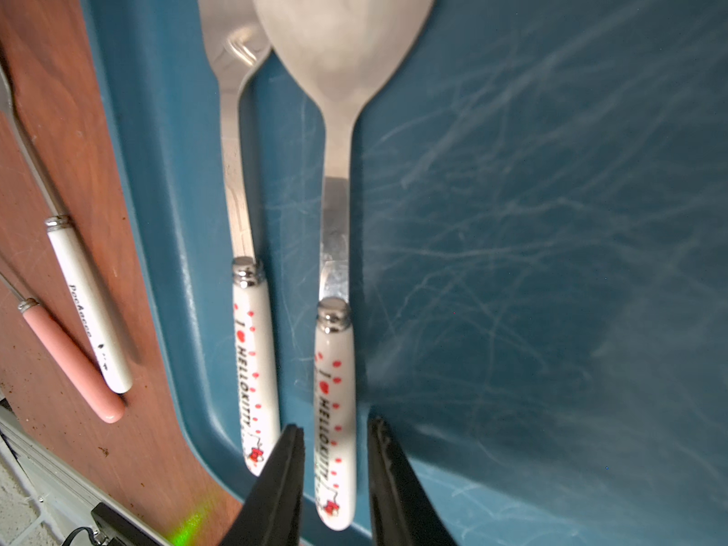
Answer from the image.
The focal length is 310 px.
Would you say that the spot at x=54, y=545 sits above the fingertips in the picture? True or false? False.
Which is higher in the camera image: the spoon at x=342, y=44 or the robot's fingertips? The spoon at x=342, y=44 is higher in the camera image.
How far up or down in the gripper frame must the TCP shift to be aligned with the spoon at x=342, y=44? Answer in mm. Move the gripper 98 mm up.
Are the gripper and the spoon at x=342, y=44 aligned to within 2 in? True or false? false
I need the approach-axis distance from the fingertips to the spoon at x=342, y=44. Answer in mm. Around 8 mm forward.
